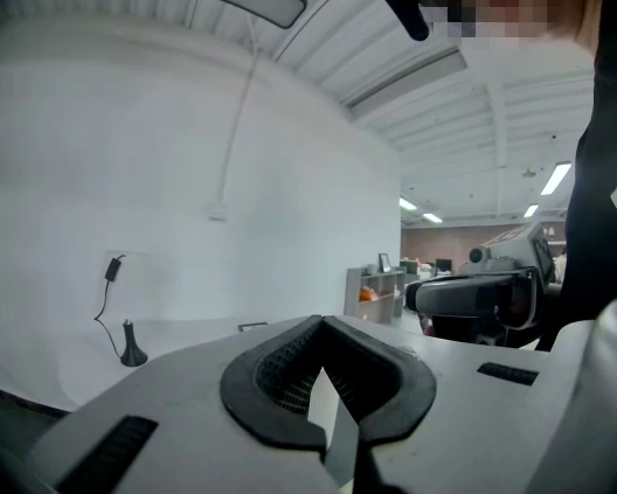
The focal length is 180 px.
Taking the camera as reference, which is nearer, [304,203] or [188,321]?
[188,321]

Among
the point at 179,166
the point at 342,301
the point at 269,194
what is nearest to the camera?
the point at 179,166

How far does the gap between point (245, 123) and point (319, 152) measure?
61.7 cm

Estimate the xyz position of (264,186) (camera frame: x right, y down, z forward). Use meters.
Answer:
(-0.282, -0.384, 1.065)

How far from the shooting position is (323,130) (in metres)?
1.322

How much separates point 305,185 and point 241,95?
786mm

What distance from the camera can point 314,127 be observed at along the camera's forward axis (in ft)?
4.165

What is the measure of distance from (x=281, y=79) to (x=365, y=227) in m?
1.526

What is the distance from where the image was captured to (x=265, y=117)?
3.343ft

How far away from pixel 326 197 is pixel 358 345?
137.9cm

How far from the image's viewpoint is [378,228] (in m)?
1.845

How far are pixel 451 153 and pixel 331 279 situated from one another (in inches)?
98.48

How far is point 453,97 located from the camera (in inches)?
38.55

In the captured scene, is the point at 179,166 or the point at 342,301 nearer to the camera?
the point at 179,166

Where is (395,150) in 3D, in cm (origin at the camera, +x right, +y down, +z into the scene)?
(123.6, -137.0, 211.6)

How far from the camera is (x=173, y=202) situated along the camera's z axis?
774 mm

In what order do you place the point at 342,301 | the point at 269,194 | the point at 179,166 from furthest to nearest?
the point at 342,301
the point at 269,194
the point at 179,166

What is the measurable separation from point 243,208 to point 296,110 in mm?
903

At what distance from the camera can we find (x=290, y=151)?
3.786ft

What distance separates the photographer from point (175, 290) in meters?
0.804

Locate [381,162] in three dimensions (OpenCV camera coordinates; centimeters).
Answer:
(87.6, -100.5, 186.9)

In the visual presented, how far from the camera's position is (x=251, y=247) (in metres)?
1.043

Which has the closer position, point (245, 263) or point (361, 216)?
point (245, 263)
